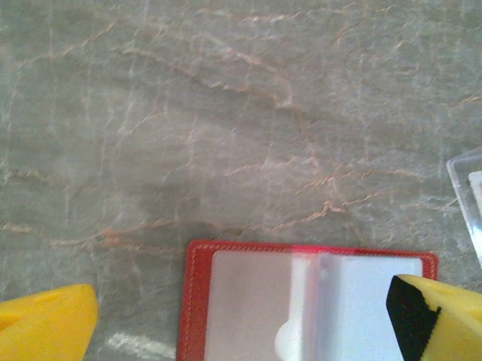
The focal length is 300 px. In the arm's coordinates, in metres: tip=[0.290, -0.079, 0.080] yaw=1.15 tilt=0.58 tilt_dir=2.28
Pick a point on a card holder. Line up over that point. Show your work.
Card holder: pixel (302, 300)
Where the gripper would land: (209, 254)
Gap right in the image ≈ 0.054 m
Gap up in the image ≈ -0.030 m
Image right, in the arm's axes = (cos(yaw), sin(yaw)) = (cos(1.15), sin(1.15)) = (0.408, 0.913)
Image up, in the arm's axes = (-sin(yaw), cos(yaw)) = (-0.913, 0.408)
Move = gap right · image right + gap up · image up = 0.054 · (0.408, 0.913) + (-0.030) · (-0.913, 0.408) = (0.049, 0.037) m
Target = tip + move = (0.290, -0.079) + (0.049, 0.037) = (0.339, -0.042) m
Distance to move = √(0.049² + 0.037²) = 0.061 m
Lined up before moving (within 0.02 m)? 0.061 ≥ 0.02, so no
